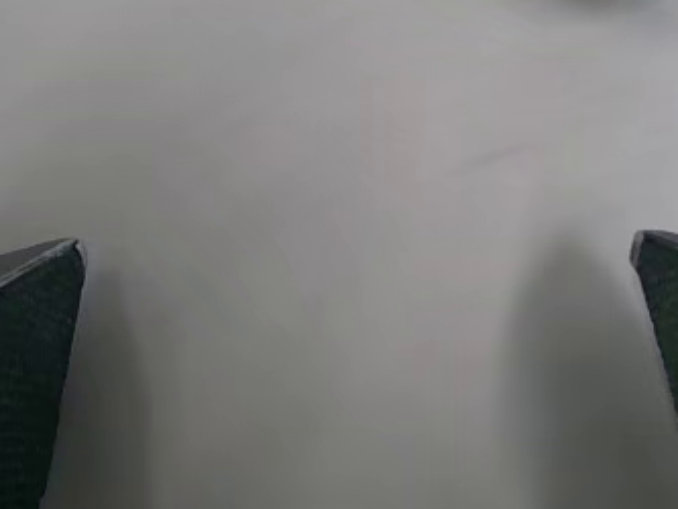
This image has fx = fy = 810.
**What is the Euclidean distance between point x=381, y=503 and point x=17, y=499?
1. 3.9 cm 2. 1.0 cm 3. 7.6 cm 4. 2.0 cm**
1. 3.9 cm

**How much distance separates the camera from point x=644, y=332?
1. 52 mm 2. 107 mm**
2. 107 mm

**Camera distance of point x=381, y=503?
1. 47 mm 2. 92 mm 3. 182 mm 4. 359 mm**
2. 92 mm

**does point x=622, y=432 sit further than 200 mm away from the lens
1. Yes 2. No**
2. No

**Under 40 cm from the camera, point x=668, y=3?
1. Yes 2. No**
1. Yes

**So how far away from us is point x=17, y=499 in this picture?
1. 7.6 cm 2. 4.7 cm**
1. 7.6 cm

